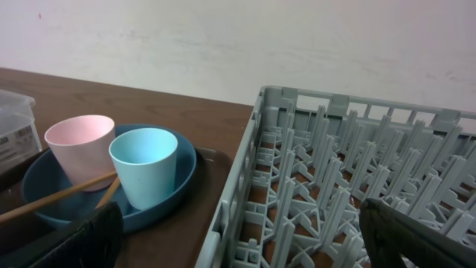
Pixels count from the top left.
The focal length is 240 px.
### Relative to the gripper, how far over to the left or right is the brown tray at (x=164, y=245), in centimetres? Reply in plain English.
For the brown tray at (x=164, y=245): 8.0 cm left.

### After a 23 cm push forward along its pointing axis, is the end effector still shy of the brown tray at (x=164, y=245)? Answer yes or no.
No.

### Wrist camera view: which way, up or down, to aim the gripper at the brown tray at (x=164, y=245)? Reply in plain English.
Should be down.

